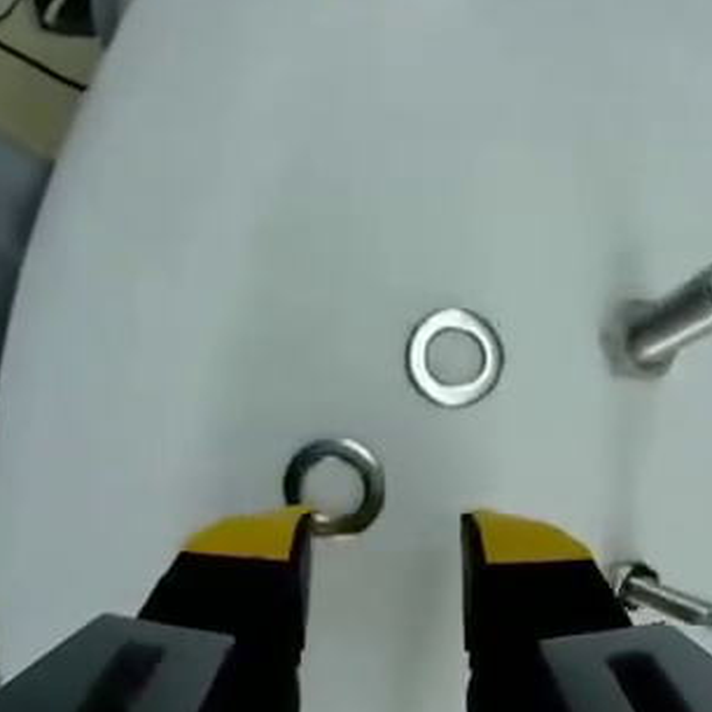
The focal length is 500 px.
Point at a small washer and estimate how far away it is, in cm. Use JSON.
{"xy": [449, 395], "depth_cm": 16.9}
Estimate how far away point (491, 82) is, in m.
0.215
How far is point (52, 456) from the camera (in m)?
0.164
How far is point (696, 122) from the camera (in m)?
0.208
